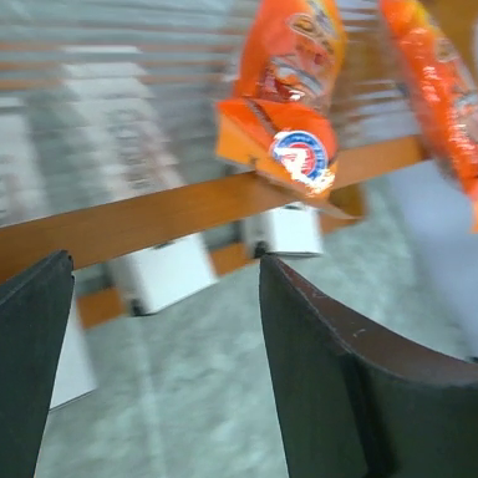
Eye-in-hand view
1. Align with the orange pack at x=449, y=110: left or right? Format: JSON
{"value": "right"}
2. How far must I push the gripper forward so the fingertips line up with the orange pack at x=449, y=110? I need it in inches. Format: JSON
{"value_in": 6.5}
